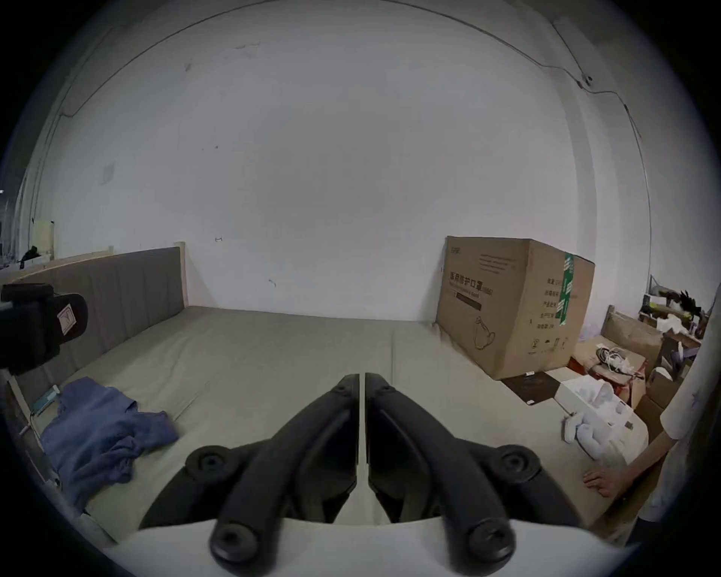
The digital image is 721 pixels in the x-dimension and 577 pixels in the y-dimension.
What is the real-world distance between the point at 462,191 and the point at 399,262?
54.5 centimetres

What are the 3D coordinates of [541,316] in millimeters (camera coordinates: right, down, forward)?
(638, 97, 571)

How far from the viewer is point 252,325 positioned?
89.0 cm

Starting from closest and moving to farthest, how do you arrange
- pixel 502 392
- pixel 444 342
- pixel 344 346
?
pixel 502 392 < pixel 344 346 < pixel 444 342

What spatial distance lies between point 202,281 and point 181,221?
15.24 inches

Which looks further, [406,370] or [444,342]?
[444,342]

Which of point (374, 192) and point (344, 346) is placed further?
point (374, 192)

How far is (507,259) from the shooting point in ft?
2.07

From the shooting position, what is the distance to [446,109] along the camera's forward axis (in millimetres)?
908

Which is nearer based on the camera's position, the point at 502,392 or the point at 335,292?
the point at 502,392

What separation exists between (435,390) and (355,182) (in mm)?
977

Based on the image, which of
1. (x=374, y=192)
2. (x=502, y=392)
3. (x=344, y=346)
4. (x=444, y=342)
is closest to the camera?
(x=502, y=392)

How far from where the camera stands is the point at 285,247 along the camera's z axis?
40.75 inches

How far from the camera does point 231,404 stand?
416 mm

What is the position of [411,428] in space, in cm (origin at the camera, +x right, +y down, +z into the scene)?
(1.8, 4.8, 6.2)

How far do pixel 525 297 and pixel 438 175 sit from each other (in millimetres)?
798

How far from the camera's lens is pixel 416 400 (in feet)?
1.71

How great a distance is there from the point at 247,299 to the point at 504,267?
3.999 feet

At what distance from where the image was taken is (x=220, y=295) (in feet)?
3.45

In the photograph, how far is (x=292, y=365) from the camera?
63.8 cm

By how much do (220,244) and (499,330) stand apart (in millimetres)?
1362

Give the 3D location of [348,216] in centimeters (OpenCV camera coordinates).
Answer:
(-5.9, -36.4, 103.2)

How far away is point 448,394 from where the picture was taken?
21.52 inches
